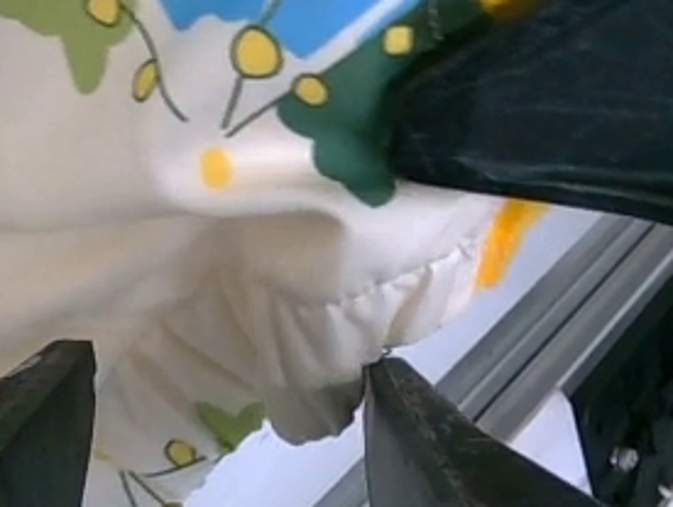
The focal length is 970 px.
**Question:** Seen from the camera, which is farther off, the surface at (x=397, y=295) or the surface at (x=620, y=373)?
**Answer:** the surface at (x=620, y=373)

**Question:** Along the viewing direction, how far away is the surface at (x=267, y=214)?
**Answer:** 13.3cm

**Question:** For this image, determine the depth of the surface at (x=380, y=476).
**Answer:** 12.1cm

